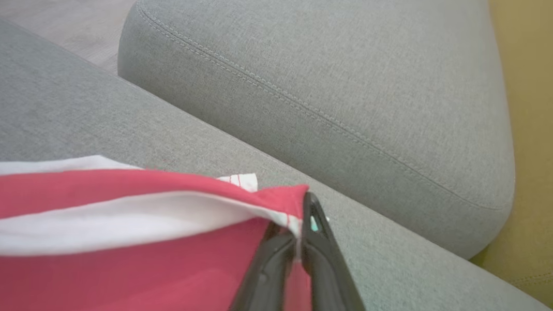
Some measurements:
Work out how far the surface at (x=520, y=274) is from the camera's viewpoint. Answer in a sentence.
The surface at (x=520, y=274) has a depth from the camera of 303 mm.

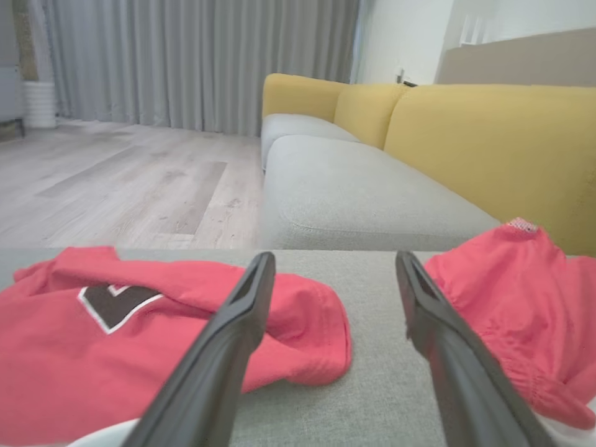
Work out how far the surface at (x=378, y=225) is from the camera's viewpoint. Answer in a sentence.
The surface at (x=378, y=225) has a depth from the camera of 595 mm.

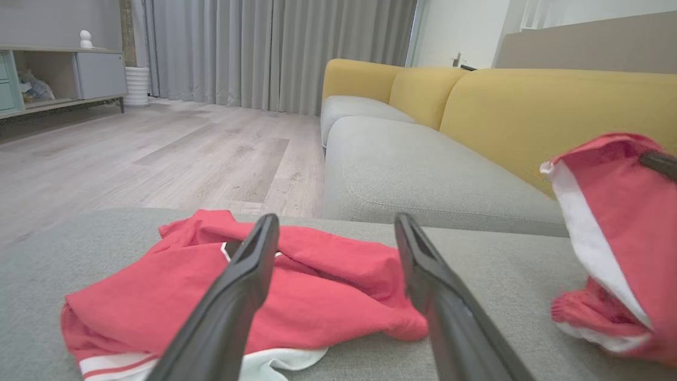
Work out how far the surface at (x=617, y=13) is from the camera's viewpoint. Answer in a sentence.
The surface at (x=617, y=13) has a depth from the camera of 1253 mm.

